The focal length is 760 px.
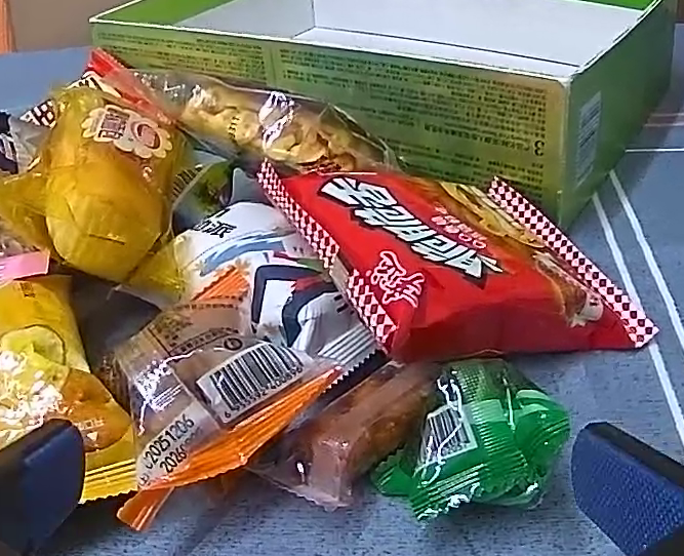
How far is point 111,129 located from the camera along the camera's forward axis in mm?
264

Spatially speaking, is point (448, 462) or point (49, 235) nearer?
point (448, 462)

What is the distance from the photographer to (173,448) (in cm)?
18.6

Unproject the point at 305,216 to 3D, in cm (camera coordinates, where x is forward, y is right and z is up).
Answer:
(23.5, -1.1, 1.9)

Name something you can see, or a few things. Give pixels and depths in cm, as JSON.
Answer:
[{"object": "empty green box", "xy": [390, 65], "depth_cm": 29.8}]

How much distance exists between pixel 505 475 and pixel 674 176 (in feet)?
0.729

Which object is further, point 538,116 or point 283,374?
point 538,116

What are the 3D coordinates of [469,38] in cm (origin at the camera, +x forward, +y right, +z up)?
(49.4, 8.6, 16.1)

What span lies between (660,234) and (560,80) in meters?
0.086

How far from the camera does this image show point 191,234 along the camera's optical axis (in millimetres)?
260

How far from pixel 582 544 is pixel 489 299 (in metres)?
0.072

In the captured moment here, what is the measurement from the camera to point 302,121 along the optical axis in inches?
10.39

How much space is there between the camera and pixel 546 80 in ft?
0.864

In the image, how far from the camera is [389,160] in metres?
0.272

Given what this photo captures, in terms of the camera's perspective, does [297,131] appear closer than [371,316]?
No

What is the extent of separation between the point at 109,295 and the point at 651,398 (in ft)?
0.617

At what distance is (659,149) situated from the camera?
36.5 cm

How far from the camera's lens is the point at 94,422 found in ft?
0.648
